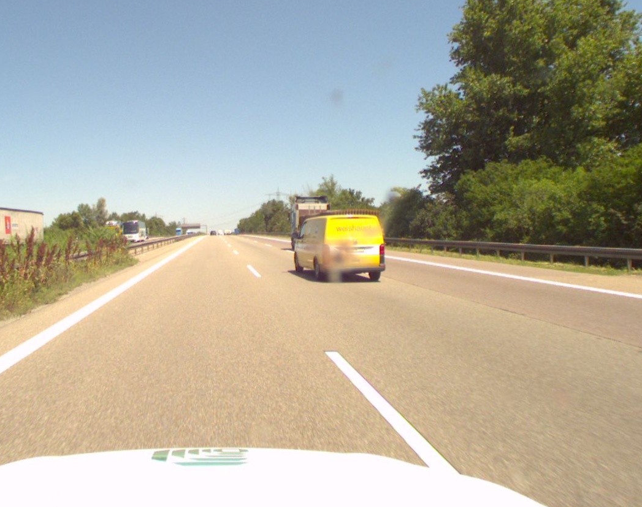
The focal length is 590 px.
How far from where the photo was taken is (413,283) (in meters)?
16.8

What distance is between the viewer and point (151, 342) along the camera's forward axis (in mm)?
7735

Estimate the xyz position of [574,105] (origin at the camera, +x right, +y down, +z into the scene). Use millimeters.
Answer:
(15254, -9308, 41514)

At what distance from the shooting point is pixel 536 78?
4275cm

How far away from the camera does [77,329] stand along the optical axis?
28.4ft

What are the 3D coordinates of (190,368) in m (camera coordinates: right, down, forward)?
(-1.47, 1.25, 6.43)

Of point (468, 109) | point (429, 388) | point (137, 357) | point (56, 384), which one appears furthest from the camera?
point (468, 109)

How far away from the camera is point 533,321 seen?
10515 mm

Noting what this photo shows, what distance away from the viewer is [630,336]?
30.3 feet

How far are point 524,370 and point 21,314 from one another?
8257 millimetres

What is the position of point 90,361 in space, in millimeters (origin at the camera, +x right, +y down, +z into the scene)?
(-2669, 1241, 6509)

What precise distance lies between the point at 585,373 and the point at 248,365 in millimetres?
3436

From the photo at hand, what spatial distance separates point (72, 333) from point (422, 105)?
138 ft

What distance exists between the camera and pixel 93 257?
19.8 meters

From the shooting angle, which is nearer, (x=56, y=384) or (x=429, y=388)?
(x=56, y=384)

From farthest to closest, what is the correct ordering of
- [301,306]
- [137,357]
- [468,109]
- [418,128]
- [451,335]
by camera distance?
[418,128], [468,109], [301,306], [451,335], [137,357]

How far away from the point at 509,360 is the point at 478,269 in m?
15.3

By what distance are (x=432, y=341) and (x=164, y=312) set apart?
478 cm

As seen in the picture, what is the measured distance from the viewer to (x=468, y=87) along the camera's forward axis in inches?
1774

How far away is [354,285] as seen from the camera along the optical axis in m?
16.4

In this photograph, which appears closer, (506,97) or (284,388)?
(284,388)

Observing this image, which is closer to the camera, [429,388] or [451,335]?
[429,388]

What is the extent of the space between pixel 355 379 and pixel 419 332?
307cm
